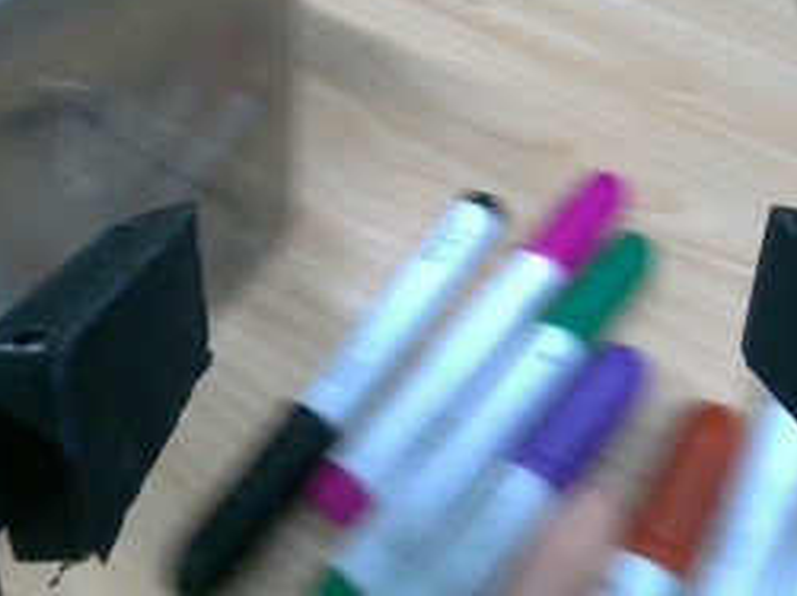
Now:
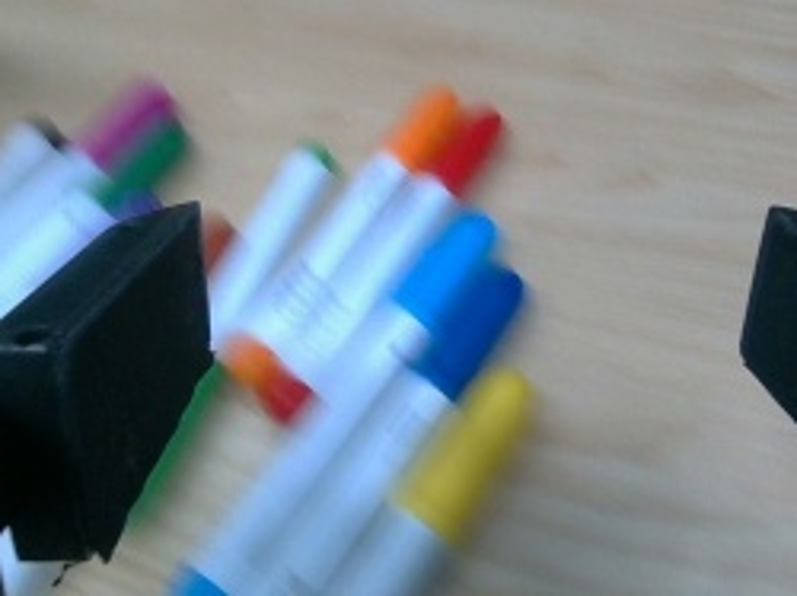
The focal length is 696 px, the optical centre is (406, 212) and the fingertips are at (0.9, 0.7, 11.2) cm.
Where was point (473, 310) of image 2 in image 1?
out of view
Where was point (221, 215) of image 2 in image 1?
[713, 393]
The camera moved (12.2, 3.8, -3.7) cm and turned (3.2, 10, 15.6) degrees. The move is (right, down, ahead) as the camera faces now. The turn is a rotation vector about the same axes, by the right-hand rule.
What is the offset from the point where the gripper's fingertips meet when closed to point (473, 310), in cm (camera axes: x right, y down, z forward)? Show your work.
In image 1: out of view, so can't triangulate
Depth ≈ 19.6 cm
Right of the camera = (x − centre x) × depth ÷ focal length = (473 − 406) × 19.6 ÷ 696 = 1.9 cm
Down from the camera = (y − centre y) × depth ÷ focal length = (310 − 212) × 19.6 ÷ 696 = 2.8 cm
From the fingertips = (right, down, depth) − fingertips = (1.9, 2.8, 19.6) − (0.9, 0.7, 11.2) = (1.0, 2.1, 8.4) cm
Would the fingertips close on that exact spot? no
